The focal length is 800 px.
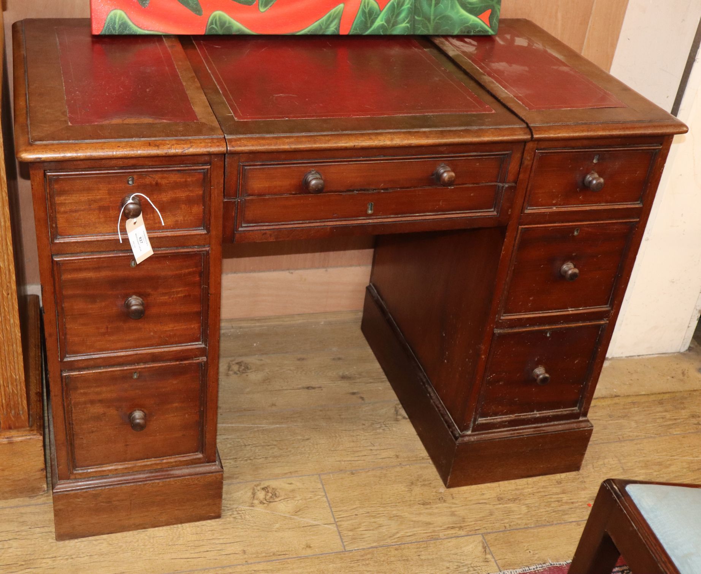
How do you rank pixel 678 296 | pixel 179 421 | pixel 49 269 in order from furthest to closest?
pixel 678 296
pixel 179 421
pixel 49 269

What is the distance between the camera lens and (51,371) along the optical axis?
61.4 inches

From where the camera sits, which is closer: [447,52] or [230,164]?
[230,164]

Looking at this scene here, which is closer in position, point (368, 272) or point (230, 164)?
point (230, 164)

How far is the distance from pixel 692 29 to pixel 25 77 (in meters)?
1.61

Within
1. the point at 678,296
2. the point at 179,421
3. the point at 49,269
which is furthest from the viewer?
the point at 678,296

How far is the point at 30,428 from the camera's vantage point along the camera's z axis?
1.78m

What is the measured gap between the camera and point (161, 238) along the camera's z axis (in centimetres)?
147

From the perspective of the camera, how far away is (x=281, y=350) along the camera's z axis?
2.41 m

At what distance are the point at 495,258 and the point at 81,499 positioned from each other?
3.39ft

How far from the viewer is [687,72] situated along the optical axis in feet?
6.86

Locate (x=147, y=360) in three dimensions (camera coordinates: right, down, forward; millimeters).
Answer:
(-408, 149, 1618)

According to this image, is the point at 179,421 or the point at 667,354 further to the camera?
the point at 667,354

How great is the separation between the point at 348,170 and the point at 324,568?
34.5 inches

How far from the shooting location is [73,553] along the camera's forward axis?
1739 millimetres

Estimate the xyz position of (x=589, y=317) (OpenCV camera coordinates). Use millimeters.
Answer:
(566, 72, 1907)

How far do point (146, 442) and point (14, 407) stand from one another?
0.30m

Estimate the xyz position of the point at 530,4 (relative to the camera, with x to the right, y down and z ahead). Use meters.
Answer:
(0.49, -0.76, 2.17)

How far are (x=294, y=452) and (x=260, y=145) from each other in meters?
0.94

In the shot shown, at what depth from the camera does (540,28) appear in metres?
2.10

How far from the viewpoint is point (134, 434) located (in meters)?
1.71

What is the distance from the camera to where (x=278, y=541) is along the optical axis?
5.97 ft

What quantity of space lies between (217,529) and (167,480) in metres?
0.18
